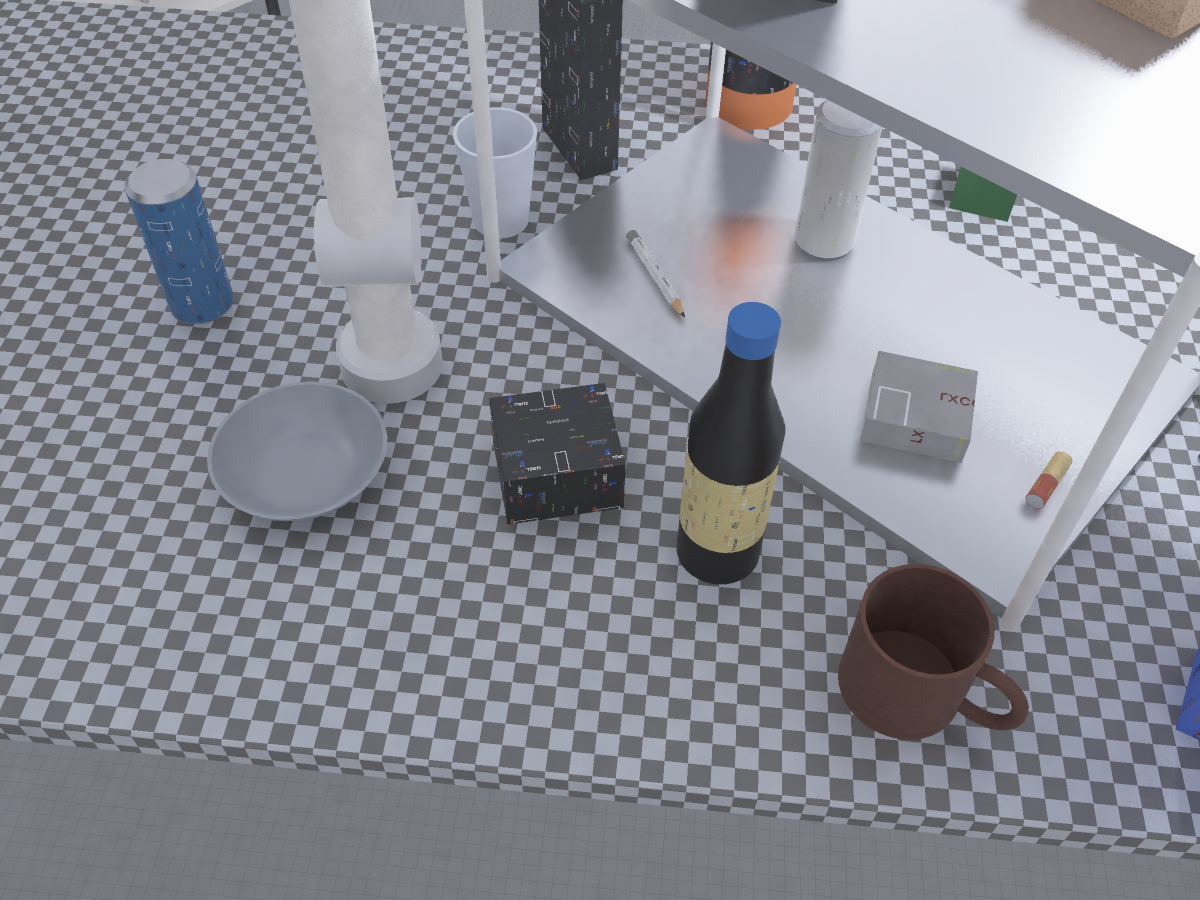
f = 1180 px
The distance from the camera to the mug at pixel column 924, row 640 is 80.2 cm.
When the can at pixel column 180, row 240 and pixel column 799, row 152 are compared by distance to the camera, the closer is the can at pixel column 180, row 240.
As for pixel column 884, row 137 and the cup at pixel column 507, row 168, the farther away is pixel column 884, row 137.
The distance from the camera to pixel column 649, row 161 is 110.8 cm.
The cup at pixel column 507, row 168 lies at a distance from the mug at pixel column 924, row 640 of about 50.7 cm.
